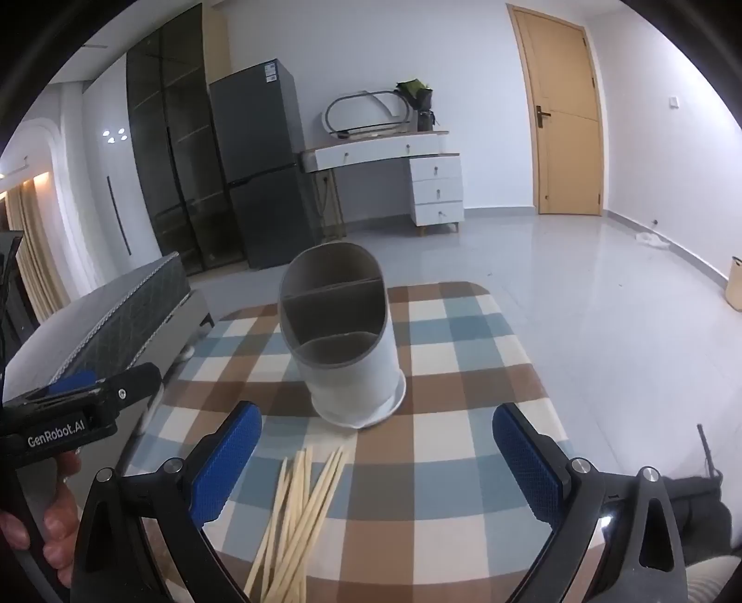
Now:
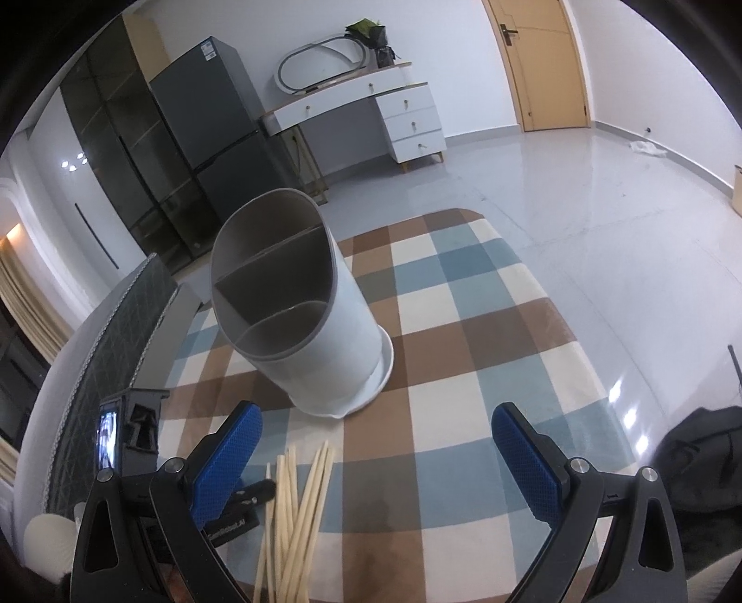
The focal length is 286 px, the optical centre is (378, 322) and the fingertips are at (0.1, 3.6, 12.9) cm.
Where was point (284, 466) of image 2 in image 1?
[302, 461]
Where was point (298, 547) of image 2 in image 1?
[304, 531]
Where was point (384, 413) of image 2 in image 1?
[392, 430]
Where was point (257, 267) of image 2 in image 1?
[321, 297]
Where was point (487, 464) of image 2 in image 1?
[471, 476]
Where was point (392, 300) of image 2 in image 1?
[406, 348]
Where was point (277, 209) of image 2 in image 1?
[343, 257]
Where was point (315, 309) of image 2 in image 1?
[366, 338]
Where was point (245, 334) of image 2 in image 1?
[304, 345]
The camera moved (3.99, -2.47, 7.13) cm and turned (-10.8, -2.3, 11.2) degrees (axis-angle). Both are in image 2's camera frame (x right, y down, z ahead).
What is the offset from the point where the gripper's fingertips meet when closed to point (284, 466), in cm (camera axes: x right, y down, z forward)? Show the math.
Same point in image 1: (302, 461)
Lens distortion: significant, but it mostly cancels in the depth
With the camera's turn undone = (302, 461) rotated by (10.8, 2.3, -11.2) degrees = (340, 409)
Disparity in y = 409 - 466 = -57 px
Pixels from centre = 409 - 322 = 87 px
Depth = (focal length * move down - pixels from centre * move ahead) / disparity = (286 * (-2.47) - 87 * 7.13) / (-57) = (-706.42 - 620.31) / (-57) = -1326.73 / (-57) = 23.3 cm
Right of the camera: about -8.8 cm
Down from the camera: about 13.5 cm
From the fingertips = (right, down, depth) - fingertips = (-8.8, 13.5, 23.3) - (0.1, 3.6, 12.9) = (-8.9, 9.9, 10.4) cm
Is that point where the fingertips would close? no
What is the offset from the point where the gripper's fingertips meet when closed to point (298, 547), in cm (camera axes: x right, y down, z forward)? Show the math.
Same point in image 1: (304, 531)
Lens distortion: too large to triangulate
Depth by eye: about 17.4 cm
Right of the camera: about -6.6 cm
Down from the camera: about 18.5 cm
From the fingertips = (right, down, depth) - fingertips = (-6.6, 18.5, 17.4) - (0.1, 3.6, 12.9) = (-6.7, 14.9, 4.5) cm
Is that point where the fingertips would close? no
